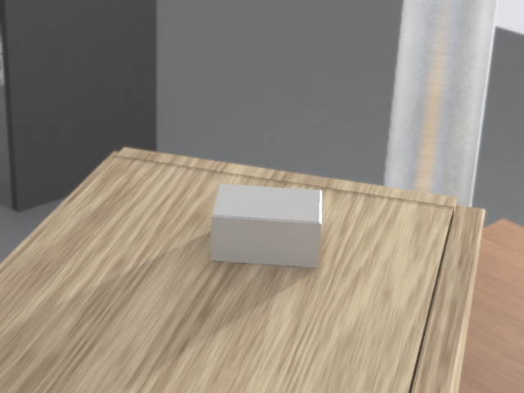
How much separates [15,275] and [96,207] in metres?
0.07

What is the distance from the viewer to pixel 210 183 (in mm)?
525

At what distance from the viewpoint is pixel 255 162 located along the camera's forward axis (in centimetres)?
405.5

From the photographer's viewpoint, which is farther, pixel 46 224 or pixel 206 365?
pixel 46 224

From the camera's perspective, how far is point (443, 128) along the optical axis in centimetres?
80.0

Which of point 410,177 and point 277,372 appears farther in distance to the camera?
point 410,177

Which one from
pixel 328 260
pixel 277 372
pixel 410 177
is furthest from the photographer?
pixel 410 177

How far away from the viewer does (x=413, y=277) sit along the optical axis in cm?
45.1

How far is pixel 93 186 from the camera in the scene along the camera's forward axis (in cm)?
51.7

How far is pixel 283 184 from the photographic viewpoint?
52.8 centimetres

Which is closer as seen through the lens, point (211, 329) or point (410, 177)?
point (211, 329)

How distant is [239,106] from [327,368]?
4.22 metres

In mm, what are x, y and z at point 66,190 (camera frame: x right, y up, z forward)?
(-675, 21, 3706)

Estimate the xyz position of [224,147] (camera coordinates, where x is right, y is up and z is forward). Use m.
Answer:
(-0.145, 0.189, 4.168)

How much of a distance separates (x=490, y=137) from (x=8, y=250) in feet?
6.71

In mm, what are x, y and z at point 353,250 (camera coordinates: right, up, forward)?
(40, -24, 470)

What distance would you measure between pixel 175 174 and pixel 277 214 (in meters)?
0.10

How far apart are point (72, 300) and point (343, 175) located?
140.99 inches

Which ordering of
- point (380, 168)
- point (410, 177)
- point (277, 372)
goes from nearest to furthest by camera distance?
point (277, 372), point (410, 177), point (380, 168)

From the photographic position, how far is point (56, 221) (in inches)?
19.00

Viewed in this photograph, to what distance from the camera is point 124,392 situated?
1.216ft

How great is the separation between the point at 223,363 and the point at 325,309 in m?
0.06

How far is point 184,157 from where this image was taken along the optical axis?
0.55 metres
